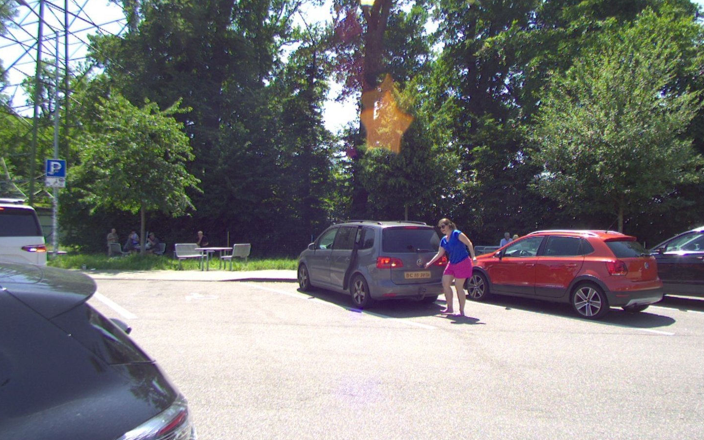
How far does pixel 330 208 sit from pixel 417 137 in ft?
47.4

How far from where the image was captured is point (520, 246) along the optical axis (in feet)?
33.4

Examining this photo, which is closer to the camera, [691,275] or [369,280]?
[369,280]

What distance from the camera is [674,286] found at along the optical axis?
975cm

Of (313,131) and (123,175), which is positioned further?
(313,131)

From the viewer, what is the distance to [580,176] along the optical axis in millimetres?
19263

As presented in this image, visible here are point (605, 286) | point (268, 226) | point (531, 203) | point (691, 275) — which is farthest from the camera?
point (268, 226)

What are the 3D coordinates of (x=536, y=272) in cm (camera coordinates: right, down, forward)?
(346, 94, 916)

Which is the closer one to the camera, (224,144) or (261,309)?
(261,309)

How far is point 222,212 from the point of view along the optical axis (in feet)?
91.8

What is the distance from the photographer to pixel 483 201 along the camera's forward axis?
80.3ft

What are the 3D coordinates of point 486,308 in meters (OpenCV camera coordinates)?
(2.50, 1.59, 9.06)

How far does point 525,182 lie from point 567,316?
1726cm

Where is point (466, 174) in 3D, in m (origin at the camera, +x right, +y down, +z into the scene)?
(6.65, -2.55, 28.37)

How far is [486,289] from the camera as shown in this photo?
10133 mm

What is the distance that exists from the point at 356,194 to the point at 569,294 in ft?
59.0

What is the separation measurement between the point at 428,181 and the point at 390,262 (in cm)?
988

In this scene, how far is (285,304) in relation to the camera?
30.9 feet

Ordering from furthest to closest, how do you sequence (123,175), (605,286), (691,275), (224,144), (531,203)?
(224,144), (531,203), (123,175), (691,275), (605,286)

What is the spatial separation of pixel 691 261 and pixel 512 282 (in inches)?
137

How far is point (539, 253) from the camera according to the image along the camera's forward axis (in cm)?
919

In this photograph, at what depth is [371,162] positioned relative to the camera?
18.6 meters

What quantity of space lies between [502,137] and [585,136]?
30.2 ft
